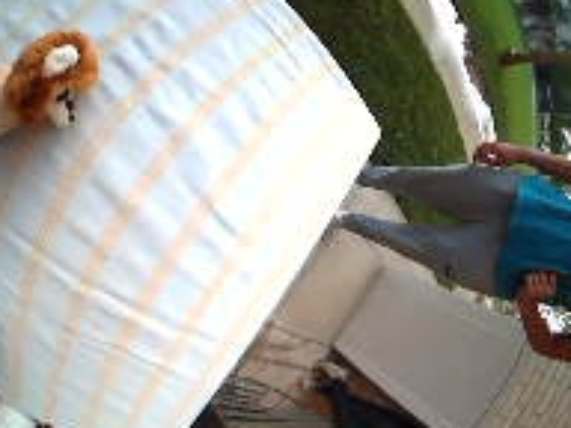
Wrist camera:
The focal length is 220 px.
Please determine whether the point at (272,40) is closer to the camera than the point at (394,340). Yes
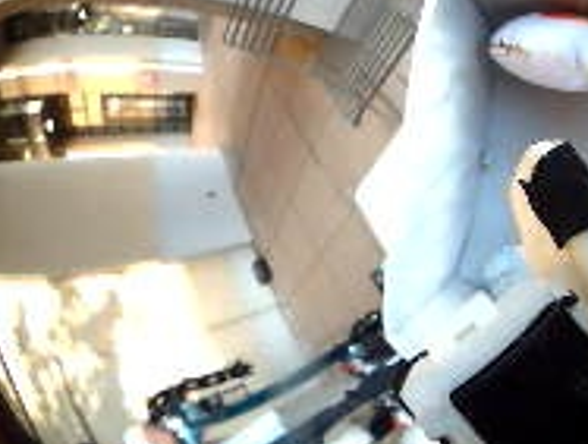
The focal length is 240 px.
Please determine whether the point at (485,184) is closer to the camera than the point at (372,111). Yes
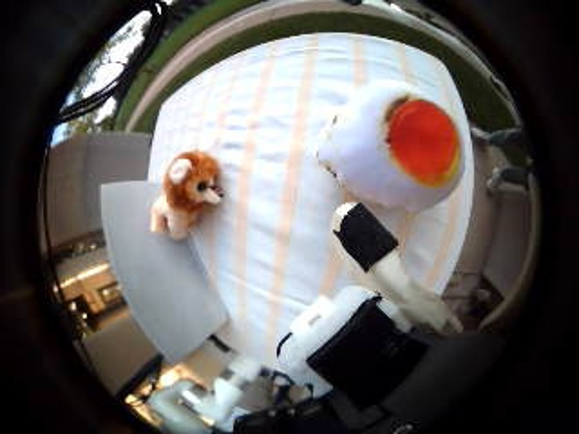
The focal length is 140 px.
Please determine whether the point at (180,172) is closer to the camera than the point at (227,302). Yes
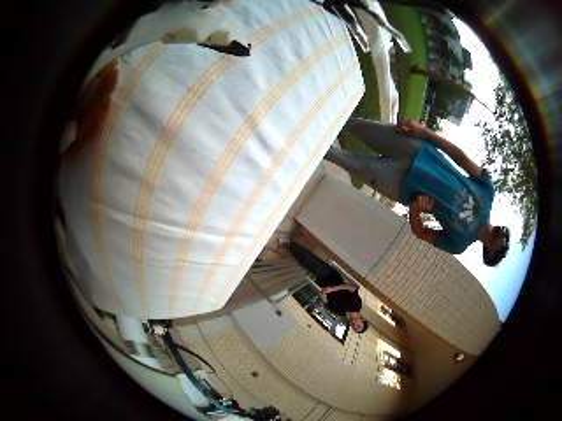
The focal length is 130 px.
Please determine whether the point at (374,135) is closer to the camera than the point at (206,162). No
